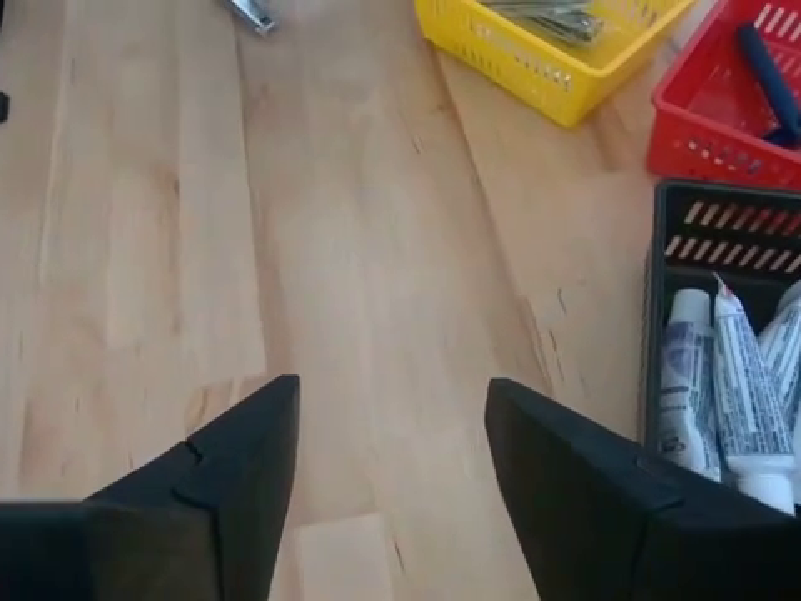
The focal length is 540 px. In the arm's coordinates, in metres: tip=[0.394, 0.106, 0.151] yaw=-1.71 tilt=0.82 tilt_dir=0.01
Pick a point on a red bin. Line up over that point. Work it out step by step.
Red bin: at (783, 124)
Going straight down, the gripper lands at: (430, 490)
Offset right in the image: about 0.200 m
Offset up in the image: about 0.181 m
Image right, in the arm's axes = (cos(yaw), sin(yaw)) = (cos(-1.71), sin(-1.71)) = (-0.139, -0.990)
Image up, in the arm's axes = (-sin(yaw), cos(yaw)) = (0.990, -0.139)
Move = offset right * image right + offset up * image up = 0.200 * (-0.139, -0.990) + 0.181 * (0.990, -0.139) = (0.151, -0.223) m
Goal = tip + move = (0.394, 0.106) + (0.151, -0.223) = (0.545, -0.117) m
Distance to move = sqrt(0.151^2 + (-0.223)^2) = 0.269 m
Lined up before the move (within 0.02 m)? 0.269 >= 0.02, so no
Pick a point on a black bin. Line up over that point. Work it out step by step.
Black bin: at (691, 219)
Going straight down, the gripper lands at: (430, 490)
Offset right in the image: about 0.129 m
Offset up in the image: about 0.113 m
Image right, in the arm's axes = (cos(yaw), sin(yaw)) = (cos(-1.71), sin(-1.71)) = (-0.139, -0.990)
Image up, in the arm's axes = (-sin(yaw), cos(yaw)) = (0.990, -0.139)
Move = offset right * image right + offset up * image up = 0.129 * (-0.139, -0.990) + 0.113 * (0.990, -0.139) = (0.094, -0.143) m
Goal = tip + move = (0.394, 0.106) + (0.094, -0.143) = (0.488, -0.037) m
Distance to move = sqrt(0.094^2 + (-0.143)^2) = 0.171 m
Lined up before the move (within 0.02 m)? 0.171 >= 0.02, so no
